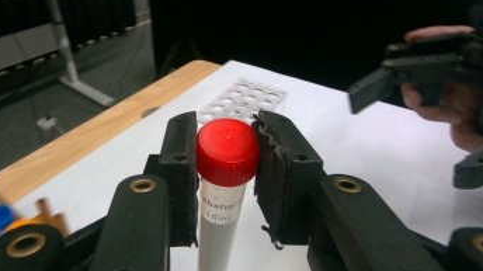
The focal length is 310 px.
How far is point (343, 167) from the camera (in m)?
0.423
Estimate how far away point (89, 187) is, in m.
0.395
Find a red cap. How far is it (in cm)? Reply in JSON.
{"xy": [228, 150], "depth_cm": 9.1}
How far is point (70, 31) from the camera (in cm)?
221.7
